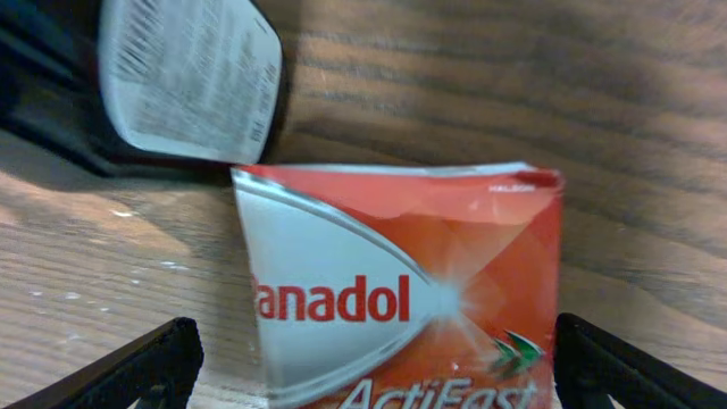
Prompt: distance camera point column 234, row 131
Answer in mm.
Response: 82 mm.

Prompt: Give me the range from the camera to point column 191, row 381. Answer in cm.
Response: 9.3 cm.

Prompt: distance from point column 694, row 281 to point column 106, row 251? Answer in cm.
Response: 17.5 cm.

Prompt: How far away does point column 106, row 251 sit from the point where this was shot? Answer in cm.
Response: 11.8 cm.

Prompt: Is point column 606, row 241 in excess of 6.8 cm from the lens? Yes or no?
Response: Yes.

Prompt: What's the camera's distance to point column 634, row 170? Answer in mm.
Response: 101 mm.

